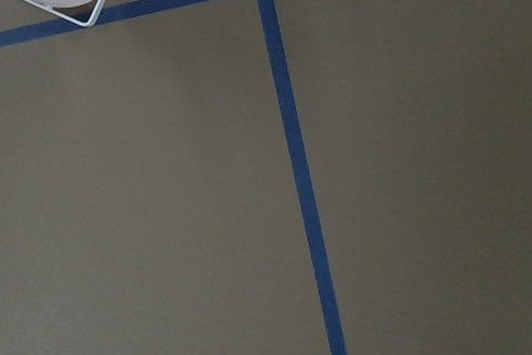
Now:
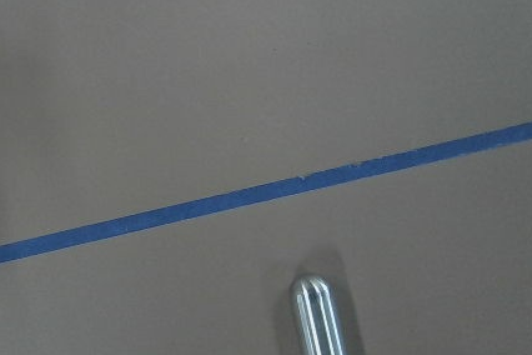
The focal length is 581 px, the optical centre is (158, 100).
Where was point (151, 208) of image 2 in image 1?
out of view
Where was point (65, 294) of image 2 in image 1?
[404, 0]
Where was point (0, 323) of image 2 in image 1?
[340, 26]
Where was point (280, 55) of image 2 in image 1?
out of view
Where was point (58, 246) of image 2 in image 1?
out of view
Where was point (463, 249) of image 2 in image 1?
out of view
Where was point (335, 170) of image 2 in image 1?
out of view
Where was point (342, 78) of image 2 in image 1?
out of view
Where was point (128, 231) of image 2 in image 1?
out of view
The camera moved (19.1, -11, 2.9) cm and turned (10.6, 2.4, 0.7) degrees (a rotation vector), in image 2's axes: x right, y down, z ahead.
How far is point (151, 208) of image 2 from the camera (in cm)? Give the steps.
Match in image 1: out of view, so can't triangulate
Estimated depth ~ 34.5 cm
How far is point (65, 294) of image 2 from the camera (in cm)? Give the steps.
Match in image 1: (404, 0)
Lens distortion: small
With the camera's turn undone = (404, 0) rotated by (-10.6, -2.4, -0.7) degrees = (372, 106)
Parallax in x = 372 - 65 = 307 px
Pixels from centre = 372 - 158 = 214 px
Depth = (focal length * move right - pixels from centre * move ahead) / parallax = (581 * 19.1 - 214 * 2.9) / 307 = (11097.1 - 620.6) / 307 = 10476.5 / 307 = 34.1 cm
